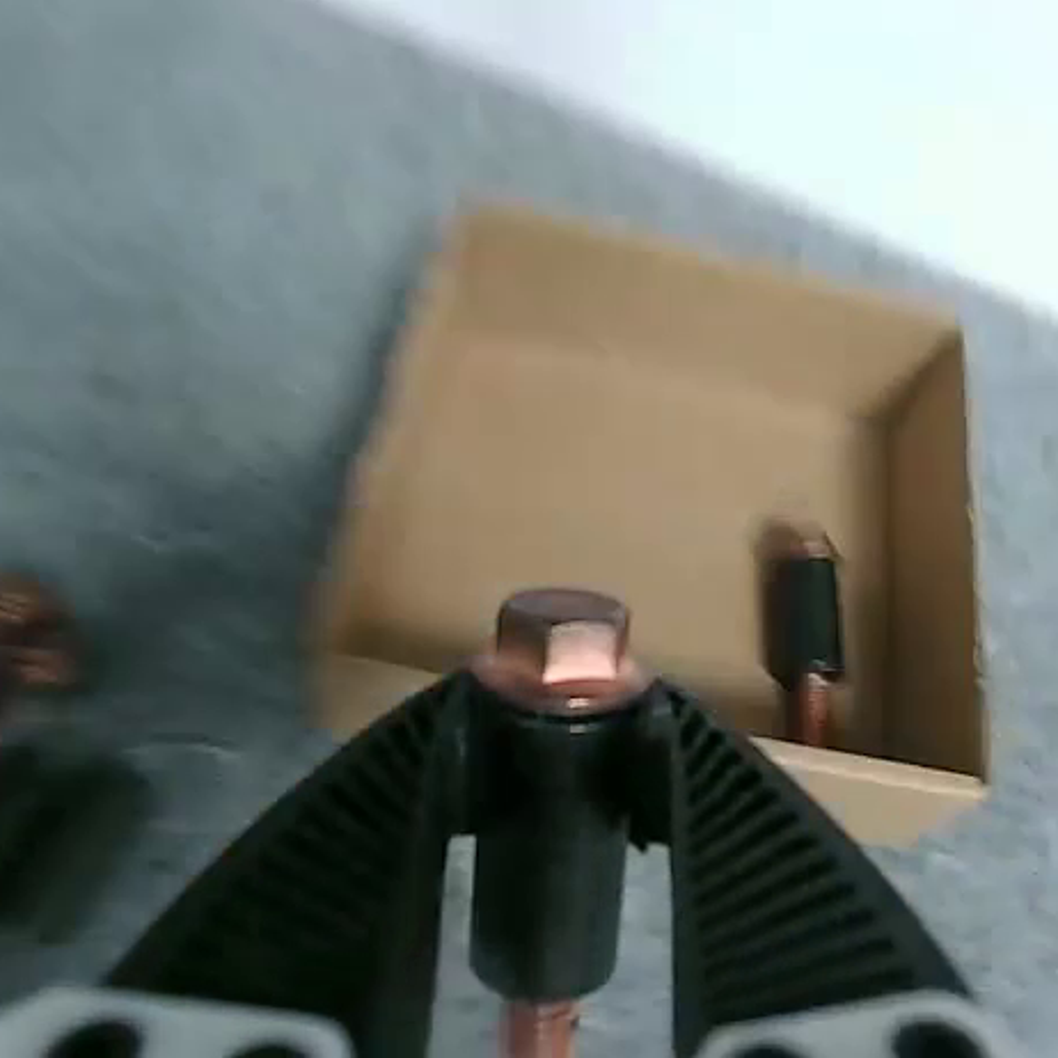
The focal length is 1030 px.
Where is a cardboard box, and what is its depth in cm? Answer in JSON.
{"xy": [612, 404], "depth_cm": 32.9}
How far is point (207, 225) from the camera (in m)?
0.34
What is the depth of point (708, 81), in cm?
38.1
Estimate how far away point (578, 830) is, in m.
0.11
